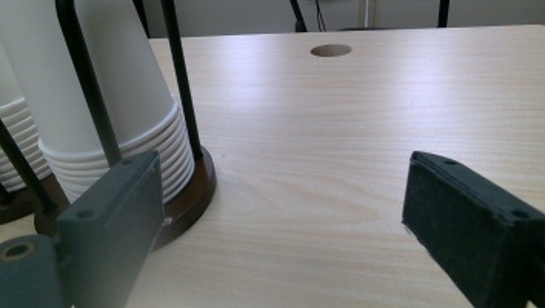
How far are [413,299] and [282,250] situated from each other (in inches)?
2.33

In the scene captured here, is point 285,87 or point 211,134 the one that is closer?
point 211,134

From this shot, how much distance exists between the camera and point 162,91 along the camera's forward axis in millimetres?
168

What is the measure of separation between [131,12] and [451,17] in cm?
151.5

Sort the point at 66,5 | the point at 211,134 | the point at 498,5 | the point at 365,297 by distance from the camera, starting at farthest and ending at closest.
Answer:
1. the point at 498,5
2. the point at 211,134
3. the point at 365,297
4. the point at 66,5

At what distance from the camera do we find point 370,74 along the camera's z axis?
0.33 m

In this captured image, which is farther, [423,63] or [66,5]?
[423,63]

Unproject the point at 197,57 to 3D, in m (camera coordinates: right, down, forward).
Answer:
(-0.099, -0.127, 0.434)

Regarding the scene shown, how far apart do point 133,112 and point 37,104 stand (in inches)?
1.59

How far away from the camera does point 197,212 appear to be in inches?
7.27

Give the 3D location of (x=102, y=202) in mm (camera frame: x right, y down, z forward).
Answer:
(-37, 11, 71)

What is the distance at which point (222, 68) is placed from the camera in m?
0.39

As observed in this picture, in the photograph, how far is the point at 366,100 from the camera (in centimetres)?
28.8

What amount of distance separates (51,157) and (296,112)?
0.18m

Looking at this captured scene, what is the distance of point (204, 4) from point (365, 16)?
0.74 metres

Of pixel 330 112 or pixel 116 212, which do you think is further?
pixel 330 112

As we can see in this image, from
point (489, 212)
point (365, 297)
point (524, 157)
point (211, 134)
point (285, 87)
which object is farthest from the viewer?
point (285, 87)

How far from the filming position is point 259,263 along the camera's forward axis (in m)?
0.16

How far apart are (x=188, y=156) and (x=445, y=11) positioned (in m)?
0.90

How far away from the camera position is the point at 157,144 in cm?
16.6

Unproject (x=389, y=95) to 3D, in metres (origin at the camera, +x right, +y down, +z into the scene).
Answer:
(0.100, -0.051, 0.294)

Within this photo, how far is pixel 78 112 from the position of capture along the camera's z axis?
0.14 meters

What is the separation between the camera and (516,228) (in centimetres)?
6.3
